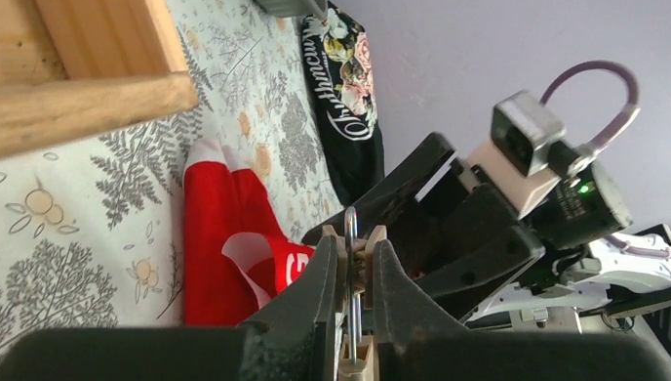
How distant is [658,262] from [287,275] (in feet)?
1.523

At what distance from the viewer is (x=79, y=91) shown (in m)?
0.127

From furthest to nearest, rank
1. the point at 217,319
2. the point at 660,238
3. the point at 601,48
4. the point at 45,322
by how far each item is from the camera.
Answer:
the point at 601,48, the point at 660,238, the point at 217,319, the point at 45,322

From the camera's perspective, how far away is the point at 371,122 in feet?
2.258

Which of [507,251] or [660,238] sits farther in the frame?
[660,238]

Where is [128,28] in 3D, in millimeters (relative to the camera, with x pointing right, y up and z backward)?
(-82, 64, -172)

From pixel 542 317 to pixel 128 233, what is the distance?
0.998 m

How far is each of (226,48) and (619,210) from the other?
339 millimetres

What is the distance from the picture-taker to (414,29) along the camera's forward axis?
702 millimetres

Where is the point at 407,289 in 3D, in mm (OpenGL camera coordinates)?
(16, -22, -93)

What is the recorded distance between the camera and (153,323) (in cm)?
21.1

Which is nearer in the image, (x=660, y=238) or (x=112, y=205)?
(x=112, y=205)

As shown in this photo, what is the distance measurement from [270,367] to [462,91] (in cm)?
76.8

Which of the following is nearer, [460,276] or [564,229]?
[460,276]

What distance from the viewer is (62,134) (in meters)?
0.119

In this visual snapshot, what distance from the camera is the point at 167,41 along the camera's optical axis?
0.575 ft

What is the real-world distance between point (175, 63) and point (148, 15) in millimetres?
20

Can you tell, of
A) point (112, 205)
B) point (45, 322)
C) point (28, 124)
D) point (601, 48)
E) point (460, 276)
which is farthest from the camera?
point (601, 48)

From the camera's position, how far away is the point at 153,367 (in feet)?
0.108

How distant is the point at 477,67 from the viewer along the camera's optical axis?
72.0 cm

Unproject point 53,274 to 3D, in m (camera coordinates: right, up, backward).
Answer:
(-0.108, -0.032, -0.167)

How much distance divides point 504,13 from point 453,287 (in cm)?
58.6

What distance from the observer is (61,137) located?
119 mm
